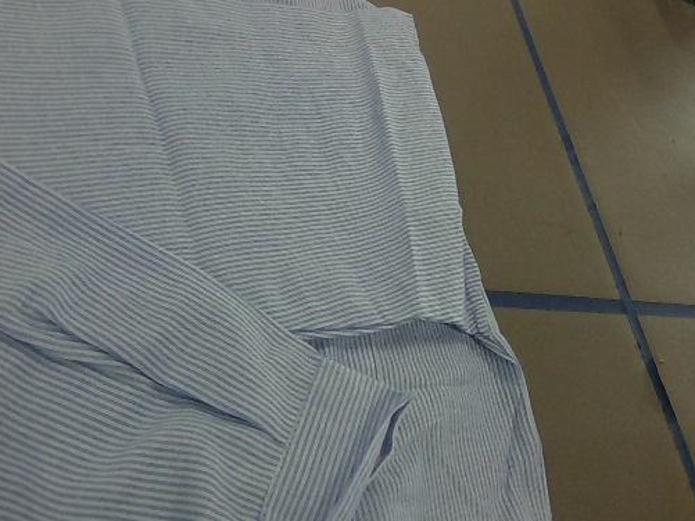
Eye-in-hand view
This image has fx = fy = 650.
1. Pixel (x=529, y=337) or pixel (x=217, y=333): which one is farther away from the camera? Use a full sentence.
Between pixel (x=529, y=337) and pixel (x=217, y=333), the object deeper in the scene is pixel (x=529, y=337).
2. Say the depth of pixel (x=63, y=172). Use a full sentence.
The camera sees pixel (x=63, y=172) at a depth of 0.259 m.
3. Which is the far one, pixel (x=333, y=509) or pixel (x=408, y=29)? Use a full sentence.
Of pixel (x=333, y=509) and pixel (x=408, y=29), the more remote from the camera is pixel (x=408, y=29).
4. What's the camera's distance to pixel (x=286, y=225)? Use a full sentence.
The depth of pixel (x=286, y=225) is 0.304 m.
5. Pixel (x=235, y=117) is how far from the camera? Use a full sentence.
Pixel (x=235, y=117) sits 0.320 m from the camera.
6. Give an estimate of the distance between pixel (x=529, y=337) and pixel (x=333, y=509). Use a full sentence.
The distance separating pixel (x=529, y=337) and pixel (x=333, y=509) is roughly 0.160 m.
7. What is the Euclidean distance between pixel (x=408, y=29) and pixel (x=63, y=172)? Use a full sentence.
The distance from pixel (x=408, y=29) to pixel (x=63, y=172) is 0.259 m.
